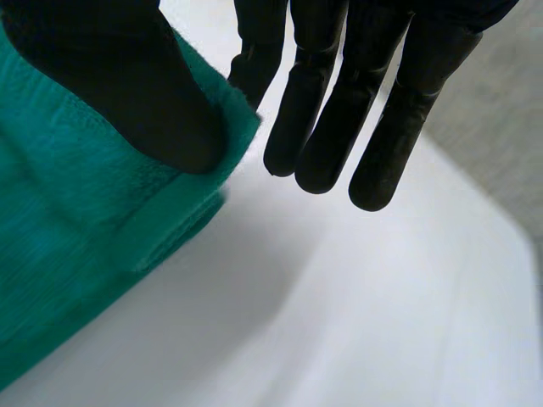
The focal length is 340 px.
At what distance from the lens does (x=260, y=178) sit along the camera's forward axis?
0.934ft

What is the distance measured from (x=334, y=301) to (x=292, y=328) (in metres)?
0.046

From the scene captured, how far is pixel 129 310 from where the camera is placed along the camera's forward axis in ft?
0.571

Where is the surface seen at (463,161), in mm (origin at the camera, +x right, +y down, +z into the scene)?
(330, -66, 562)

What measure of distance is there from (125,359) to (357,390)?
0.480ft

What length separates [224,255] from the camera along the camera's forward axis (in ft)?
0.731

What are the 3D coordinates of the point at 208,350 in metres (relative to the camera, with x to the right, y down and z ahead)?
(-0.033, 0.083, 0.183)

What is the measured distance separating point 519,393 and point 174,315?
13.10 inches

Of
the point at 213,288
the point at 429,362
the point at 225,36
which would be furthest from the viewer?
the point at 225,36

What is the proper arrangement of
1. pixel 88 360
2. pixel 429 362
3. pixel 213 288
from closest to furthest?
pixel 88 360 → pixel 213 288 → pixel 429 362

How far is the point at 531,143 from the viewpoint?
50.1 centimetres

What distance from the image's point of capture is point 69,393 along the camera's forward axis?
14.5cm

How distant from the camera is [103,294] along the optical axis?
0.173 m

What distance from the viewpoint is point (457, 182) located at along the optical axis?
1.779ft

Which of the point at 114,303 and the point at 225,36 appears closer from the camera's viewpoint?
the point at 114,303

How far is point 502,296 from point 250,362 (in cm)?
35.7

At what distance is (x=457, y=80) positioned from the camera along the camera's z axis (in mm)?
517

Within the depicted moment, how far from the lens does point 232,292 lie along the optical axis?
0.690 ft

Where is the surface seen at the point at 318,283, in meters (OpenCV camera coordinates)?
(0.038, 0.062, 0.250)

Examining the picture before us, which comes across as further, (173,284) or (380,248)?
(380,248)

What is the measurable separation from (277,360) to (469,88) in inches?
20.30

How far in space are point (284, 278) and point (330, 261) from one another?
0.051 m

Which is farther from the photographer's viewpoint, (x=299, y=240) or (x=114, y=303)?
(x=299, y=240)
